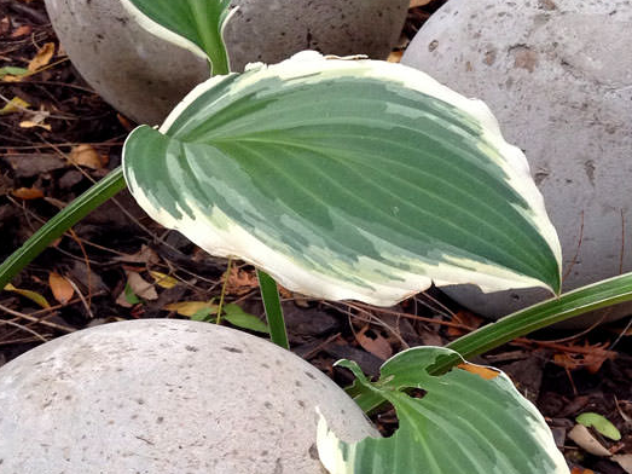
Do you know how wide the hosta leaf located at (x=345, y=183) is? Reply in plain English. From the image, the width of the hosta leaf located at (x=345, y=183) is estimated at 11.9 cm.
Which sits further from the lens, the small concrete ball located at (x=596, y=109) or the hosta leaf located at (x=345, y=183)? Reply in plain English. Of the hosta leaf located at (x=345, y=183) and the small concrete ball located at (x=596, y=109), the more distant from the viewpoint is the small concrete ball.
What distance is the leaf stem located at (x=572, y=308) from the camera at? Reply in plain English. The leaf stem located at (x=572, y=308) sits 85.6 cm from the camera.
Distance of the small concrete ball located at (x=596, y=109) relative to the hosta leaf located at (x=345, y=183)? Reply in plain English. The direct distance between the hosta leaf located at (x=345, y=183) and the small concrete ball located at (x=596, y=109) works out to 25.9 cm.
